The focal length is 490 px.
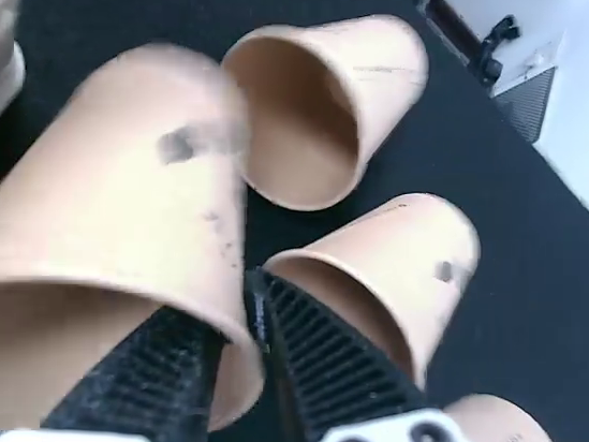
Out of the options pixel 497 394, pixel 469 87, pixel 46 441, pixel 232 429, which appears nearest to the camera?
pixel 46 441

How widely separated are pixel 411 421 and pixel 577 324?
0.33 meters

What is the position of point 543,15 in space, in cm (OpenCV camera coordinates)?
(70.3, -58.1, 139.6)

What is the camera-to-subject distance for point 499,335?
0.31 m

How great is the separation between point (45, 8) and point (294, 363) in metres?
0.20

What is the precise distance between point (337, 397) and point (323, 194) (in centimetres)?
14.7

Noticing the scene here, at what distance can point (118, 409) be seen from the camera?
86 mm

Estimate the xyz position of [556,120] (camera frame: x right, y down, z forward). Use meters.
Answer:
(0.596, -0.229, 1.130)

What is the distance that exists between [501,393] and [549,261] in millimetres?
115

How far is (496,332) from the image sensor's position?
0.31 meters

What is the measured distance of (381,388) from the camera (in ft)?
0.31

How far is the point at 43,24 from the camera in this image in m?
0.21

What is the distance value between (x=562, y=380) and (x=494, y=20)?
143.7 centimetres

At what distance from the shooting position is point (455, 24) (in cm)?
153.8

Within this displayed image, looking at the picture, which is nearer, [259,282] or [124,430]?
[124,430]

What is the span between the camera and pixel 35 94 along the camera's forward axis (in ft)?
0.66

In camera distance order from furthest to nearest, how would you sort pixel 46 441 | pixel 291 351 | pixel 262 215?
pixel 262 215 → pixel 291 351 → pixel 46 441

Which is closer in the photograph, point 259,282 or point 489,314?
point 259,282

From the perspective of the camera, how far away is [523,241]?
0.35 meters

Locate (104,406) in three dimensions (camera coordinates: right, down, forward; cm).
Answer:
(-3.4, 3.3, 8.7)

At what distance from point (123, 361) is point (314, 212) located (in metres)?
0.17

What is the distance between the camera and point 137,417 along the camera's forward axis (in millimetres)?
85

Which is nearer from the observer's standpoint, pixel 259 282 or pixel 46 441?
pixel 46 441
